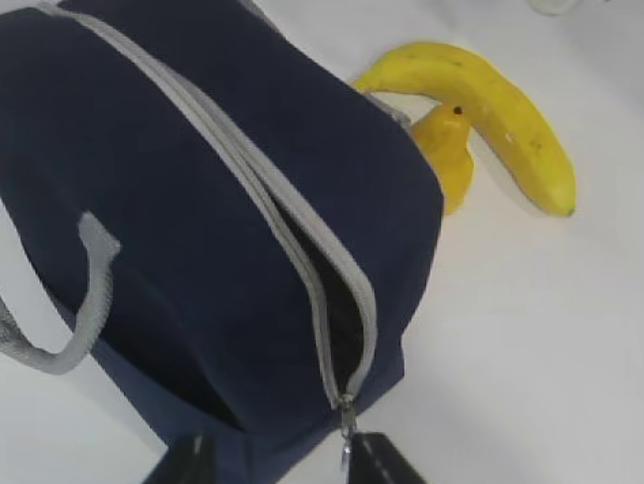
Prompt: In image space from the wrist cam, does the gripper go up or down toward the zipper at column 260, row 177?
Response: Up

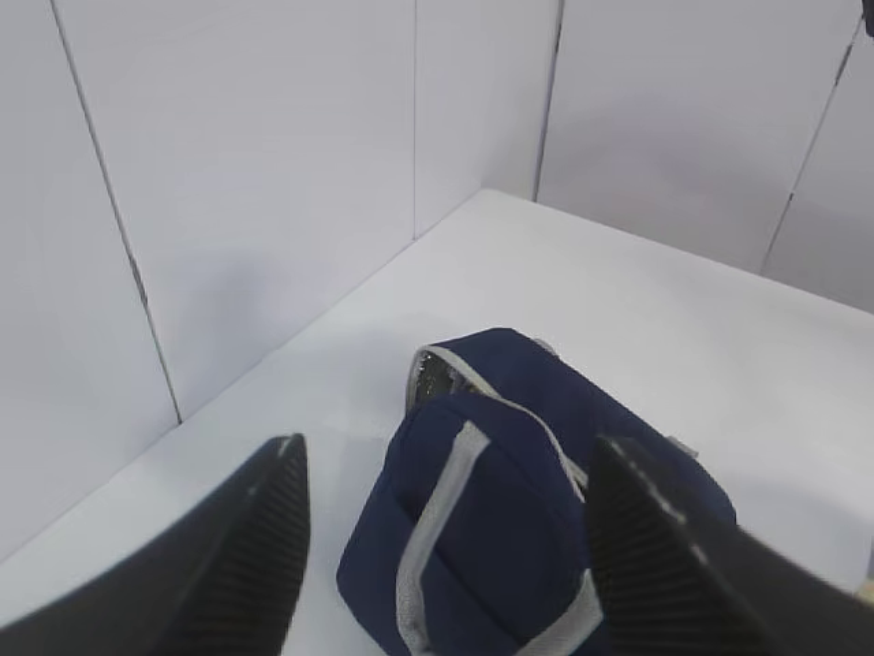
Prompt: In image space from the wrist cam, does the gripper go up or down toward the grey handle strap at column 568, row 632?
Response: Down

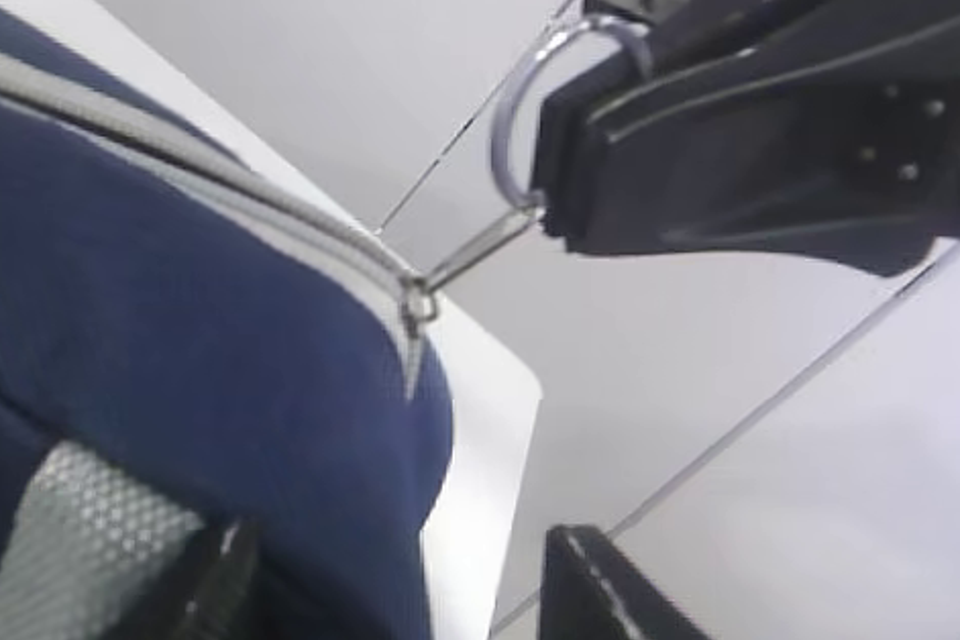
Prompt: In image space from the wrist cam, does the gripper go up or down toward the blue fabric at column 117, row 296?
Response: Up

